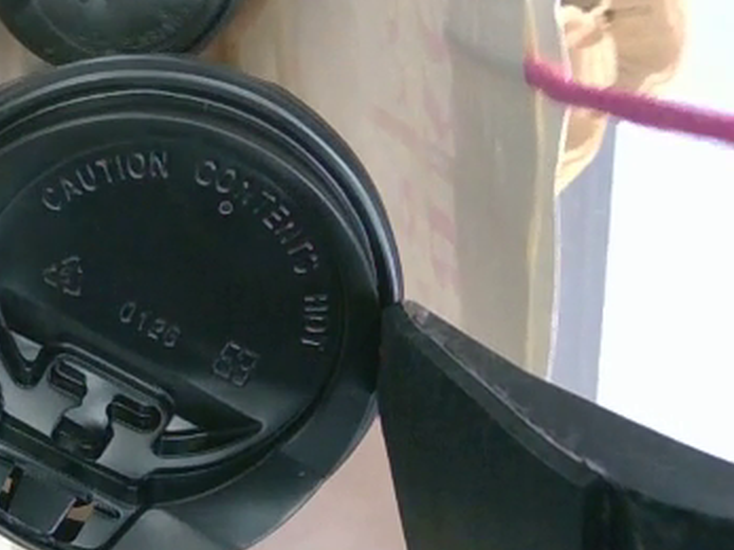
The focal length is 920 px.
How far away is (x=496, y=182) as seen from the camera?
182 mm

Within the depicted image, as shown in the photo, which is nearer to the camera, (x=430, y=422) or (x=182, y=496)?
(x=430, y=422)

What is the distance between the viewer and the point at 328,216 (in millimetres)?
139

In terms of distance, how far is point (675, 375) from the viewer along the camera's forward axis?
85.1 cm

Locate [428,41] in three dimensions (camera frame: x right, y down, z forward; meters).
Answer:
(0.012, -0.050, 0.198)

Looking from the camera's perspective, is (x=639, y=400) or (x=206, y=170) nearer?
(x=206, y=170)

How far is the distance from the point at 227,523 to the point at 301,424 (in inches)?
0.85

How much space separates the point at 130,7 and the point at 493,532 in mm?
212

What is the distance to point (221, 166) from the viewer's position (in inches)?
5.32

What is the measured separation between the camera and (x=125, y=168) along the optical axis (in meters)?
0.133

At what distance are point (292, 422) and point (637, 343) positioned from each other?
754mm

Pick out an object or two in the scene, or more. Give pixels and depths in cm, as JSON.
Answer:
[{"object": "black lidded coffee cup", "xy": [140, 312], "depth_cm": 13.9}]

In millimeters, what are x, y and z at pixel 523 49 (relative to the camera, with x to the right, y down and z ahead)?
(26, -39, 165)

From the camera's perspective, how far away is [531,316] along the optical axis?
0.181 m

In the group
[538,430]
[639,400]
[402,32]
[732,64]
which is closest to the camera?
[538,430]

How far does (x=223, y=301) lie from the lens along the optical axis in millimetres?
141

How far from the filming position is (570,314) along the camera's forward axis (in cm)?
79.9

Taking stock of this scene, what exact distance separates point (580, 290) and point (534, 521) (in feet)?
2.399
